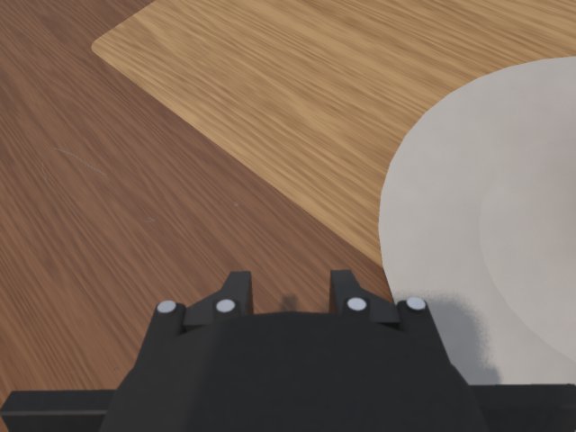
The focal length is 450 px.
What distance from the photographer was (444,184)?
0.722 ft

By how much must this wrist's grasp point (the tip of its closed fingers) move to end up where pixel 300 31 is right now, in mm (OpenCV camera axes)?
(7, -150, 172)

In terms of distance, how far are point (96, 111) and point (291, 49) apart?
5.26 inches

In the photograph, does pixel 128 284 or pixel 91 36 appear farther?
pixel 91 36

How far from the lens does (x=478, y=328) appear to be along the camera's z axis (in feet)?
0.60

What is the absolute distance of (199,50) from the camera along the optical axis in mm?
312

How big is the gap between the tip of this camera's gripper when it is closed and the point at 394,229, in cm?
8.5

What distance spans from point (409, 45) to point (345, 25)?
48mm

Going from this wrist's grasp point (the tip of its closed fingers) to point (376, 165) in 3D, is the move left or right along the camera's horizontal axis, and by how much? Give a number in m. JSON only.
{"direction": "right", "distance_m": 0.047}

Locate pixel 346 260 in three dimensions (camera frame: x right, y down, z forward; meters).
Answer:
(0.028, 0.021, 0.217)

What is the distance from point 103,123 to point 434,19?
0.742ft

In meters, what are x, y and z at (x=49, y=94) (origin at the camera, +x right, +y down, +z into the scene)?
(-0.162, -0.083, 0.308)

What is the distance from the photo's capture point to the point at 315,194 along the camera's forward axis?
0.24 meters

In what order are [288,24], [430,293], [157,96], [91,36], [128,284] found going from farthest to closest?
[91,36] → [288,24] → [157,96] → [128,284] → [430,293]

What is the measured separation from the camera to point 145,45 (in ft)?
1.06

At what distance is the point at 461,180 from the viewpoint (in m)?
0.22

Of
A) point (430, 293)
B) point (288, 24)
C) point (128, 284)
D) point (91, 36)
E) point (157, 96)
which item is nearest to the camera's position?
point (430, 293)

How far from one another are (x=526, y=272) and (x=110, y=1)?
351 millimetres

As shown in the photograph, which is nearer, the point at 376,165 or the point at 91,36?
the point at 376,165

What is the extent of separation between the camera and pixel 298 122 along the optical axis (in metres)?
0.27

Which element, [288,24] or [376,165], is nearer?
[376,165]

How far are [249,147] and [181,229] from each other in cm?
6.3

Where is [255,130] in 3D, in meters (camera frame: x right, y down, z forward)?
(-0.019, -0.050, 0.267)

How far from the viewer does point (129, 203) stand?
0.823ft

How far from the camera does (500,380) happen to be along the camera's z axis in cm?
17.0

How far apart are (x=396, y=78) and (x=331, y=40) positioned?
5.6cm
